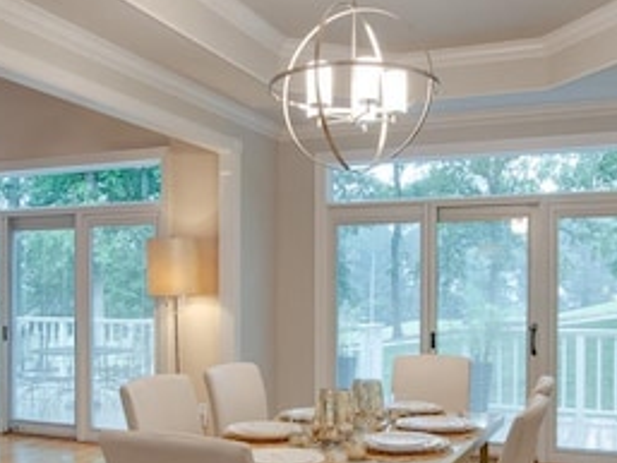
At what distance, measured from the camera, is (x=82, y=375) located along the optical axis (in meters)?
6.28

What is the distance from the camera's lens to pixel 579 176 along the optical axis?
5.26 meters

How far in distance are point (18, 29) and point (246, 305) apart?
2.51 metres

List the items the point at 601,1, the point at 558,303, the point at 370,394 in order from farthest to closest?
the point at 558,303
the point at 601,1
the point at 370,394

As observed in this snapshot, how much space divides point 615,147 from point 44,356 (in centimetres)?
498

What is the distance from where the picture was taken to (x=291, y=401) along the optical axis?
5.85m

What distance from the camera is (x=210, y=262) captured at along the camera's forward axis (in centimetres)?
564

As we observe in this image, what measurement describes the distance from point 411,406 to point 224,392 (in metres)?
0.85

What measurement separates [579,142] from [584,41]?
2.94 feet

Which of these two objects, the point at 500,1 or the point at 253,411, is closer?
the point at 253,411

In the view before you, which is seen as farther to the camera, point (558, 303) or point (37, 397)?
point (37, 397)

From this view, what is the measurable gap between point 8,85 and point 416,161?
363 cm

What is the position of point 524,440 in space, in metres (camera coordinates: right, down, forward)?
(0.66, 0.64, 2.18)

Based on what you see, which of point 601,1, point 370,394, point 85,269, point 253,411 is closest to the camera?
point 370,394

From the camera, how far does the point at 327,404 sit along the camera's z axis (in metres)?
2.66

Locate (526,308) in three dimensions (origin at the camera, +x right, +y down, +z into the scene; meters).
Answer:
(1.60, 0.57, 5.29)

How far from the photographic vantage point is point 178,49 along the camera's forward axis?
421 centimetres

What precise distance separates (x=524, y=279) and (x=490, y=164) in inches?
35.3

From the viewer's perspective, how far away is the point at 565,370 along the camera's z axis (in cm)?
516

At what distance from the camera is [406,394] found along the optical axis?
146 inches

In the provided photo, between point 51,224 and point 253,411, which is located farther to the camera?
point 51,224

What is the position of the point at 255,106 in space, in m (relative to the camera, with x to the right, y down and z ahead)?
(-0.36, -0.86, 5.35)

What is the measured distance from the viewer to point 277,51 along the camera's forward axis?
16.0ft
